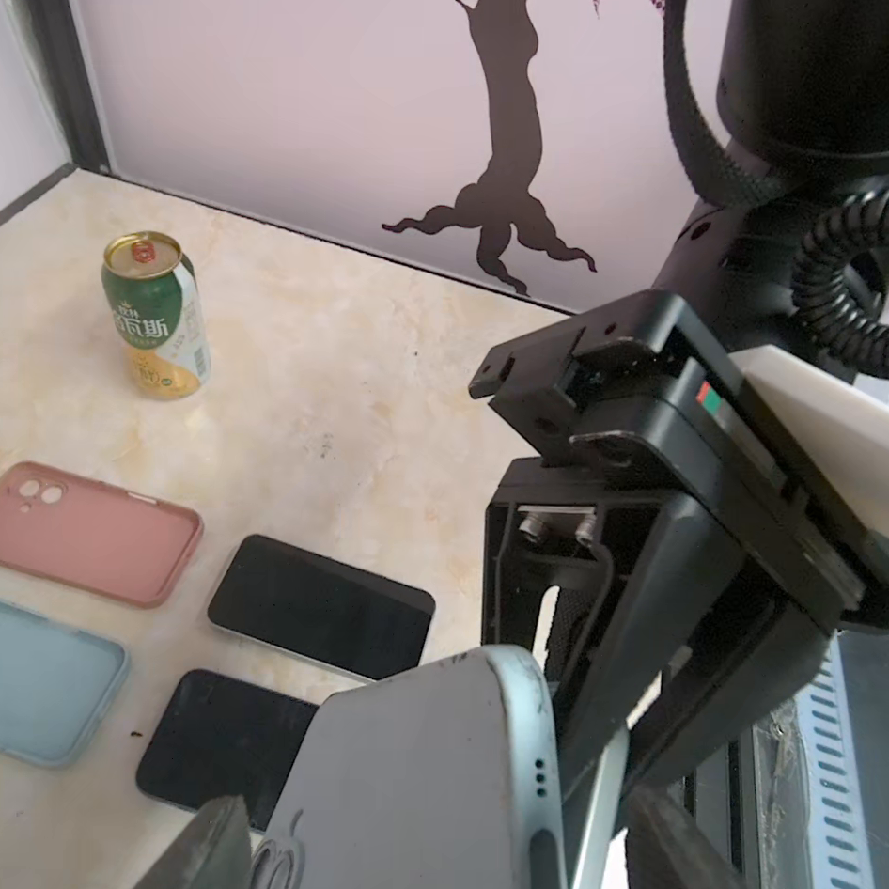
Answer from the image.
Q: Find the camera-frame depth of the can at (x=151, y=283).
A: Approximately 45.7 cm.
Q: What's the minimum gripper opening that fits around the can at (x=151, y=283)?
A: Approximately 6.3 cm.
